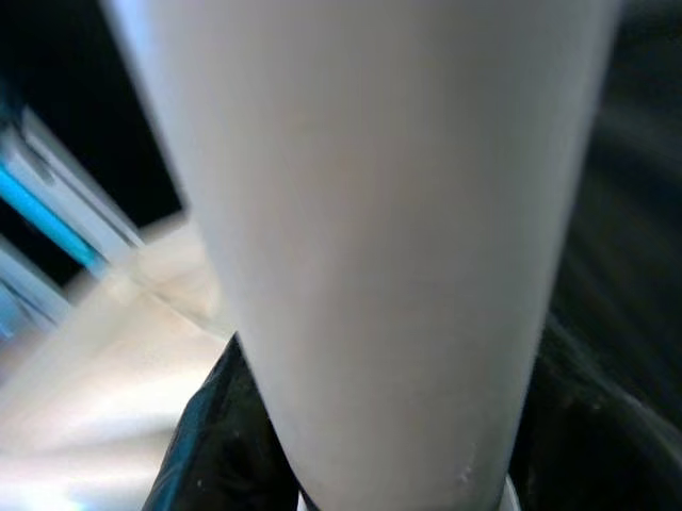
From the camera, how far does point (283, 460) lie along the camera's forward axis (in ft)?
0.202

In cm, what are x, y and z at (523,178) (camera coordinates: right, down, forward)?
(2.0, -0.8, 4.8)

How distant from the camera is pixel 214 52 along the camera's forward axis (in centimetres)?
4.3

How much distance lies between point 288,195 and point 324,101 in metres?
0.011

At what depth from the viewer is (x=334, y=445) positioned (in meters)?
0.055

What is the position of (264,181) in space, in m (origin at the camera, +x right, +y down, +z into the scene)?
(-0.009, -0.008, 0.048)

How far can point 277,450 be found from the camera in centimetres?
6.1

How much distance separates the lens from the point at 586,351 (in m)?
0.062

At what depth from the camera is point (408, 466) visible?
0.179ft

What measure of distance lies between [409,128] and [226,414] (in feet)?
0.147

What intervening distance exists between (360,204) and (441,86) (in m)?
0.014

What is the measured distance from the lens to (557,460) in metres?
0.059

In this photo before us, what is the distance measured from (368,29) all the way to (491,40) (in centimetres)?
1.2

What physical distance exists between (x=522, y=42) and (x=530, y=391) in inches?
1.77

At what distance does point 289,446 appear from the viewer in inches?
2.37

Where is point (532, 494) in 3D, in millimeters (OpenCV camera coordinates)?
(27, 34, 61)

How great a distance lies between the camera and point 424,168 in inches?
1.79
